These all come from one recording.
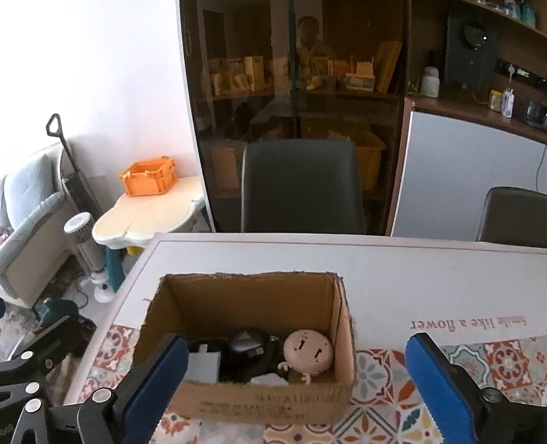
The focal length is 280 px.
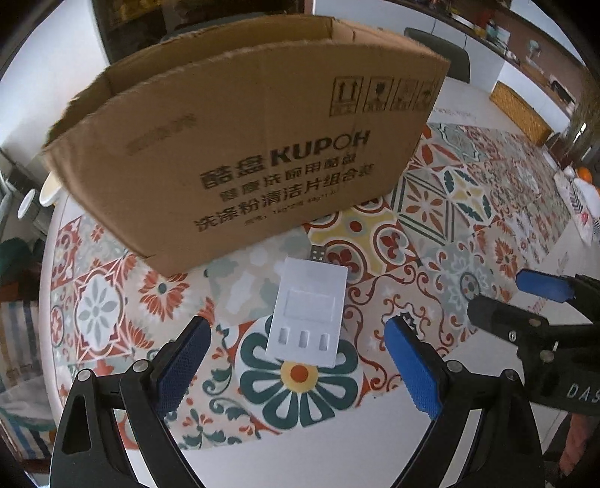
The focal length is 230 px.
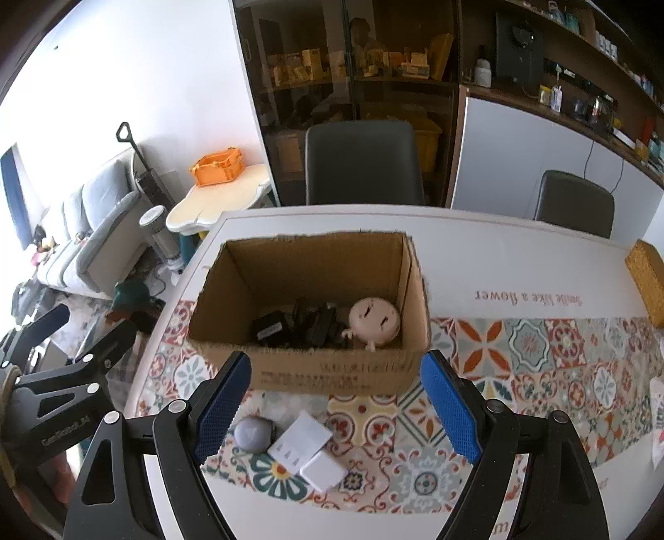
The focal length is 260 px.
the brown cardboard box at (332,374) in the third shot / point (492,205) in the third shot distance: 42.2 in
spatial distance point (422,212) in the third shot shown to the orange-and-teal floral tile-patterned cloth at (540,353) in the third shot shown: 15.4 in
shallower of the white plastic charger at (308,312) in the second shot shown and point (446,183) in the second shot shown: the white plastic charger at (308,312) in the second shot shown
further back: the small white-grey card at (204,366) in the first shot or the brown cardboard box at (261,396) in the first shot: the small white-grey card
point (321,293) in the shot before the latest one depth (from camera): 6.4 in
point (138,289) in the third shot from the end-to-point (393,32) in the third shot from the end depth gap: 10.8 in
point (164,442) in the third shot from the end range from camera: 11.2 in
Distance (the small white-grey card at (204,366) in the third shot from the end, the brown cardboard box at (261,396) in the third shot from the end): 5.2 in
